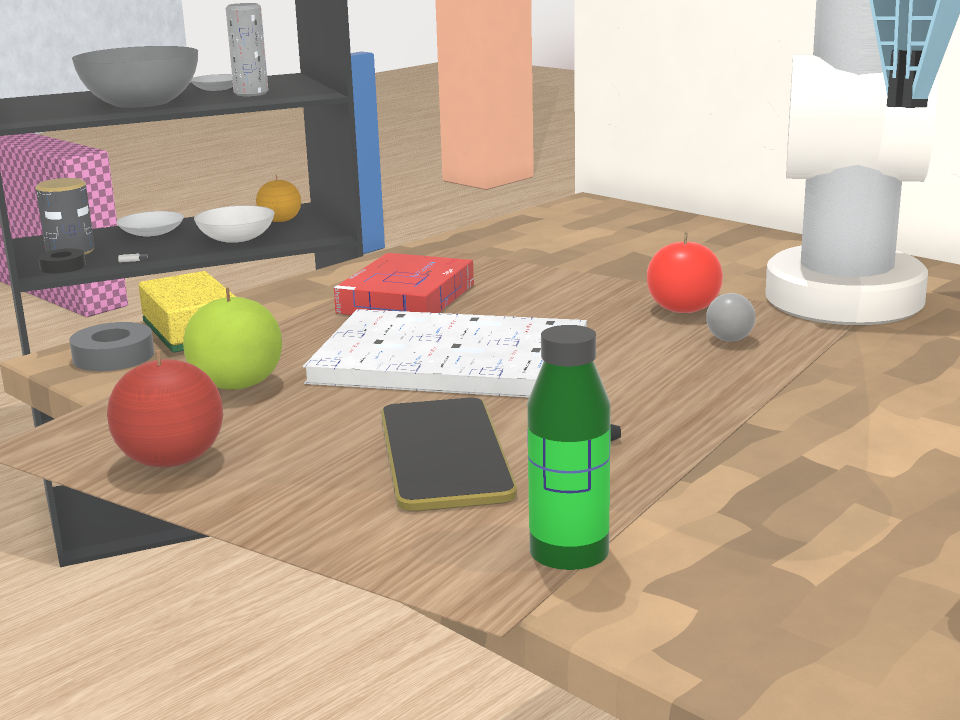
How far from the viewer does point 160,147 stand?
5053 millimetres

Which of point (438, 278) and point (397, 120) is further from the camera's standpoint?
point (397, 120)

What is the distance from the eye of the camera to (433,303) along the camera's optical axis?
113.3 centimetres

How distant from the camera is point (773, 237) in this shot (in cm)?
134.8

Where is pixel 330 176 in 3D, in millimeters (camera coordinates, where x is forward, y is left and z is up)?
(2108, 245, 300)

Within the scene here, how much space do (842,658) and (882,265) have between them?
54.0 centimetres

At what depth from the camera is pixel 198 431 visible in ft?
2.761

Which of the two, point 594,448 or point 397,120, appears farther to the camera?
point 397,120

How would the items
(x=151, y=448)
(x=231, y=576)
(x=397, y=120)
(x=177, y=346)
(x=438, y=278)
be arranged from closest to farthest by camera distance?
(x=151, y=448), (x=177, y=346), (x=438, y=278), (x=231, y=576), (x=397, y=120)

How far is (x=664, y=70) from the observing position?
1423 mm

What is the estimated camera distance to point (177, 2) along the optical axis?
242.18 inches

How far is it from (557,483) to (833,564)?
165 millimetres

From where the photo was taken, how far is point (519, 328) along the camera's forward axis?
1.061 meters

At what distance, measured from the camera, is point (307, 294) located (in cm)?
121.3

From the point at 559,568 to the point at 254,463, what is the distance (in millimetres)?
247

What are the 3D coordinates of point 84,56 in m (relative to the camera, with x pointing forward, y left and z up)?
(1.940, 0.596, 0.457)

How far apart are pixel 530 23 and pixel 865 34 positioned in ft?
10.748
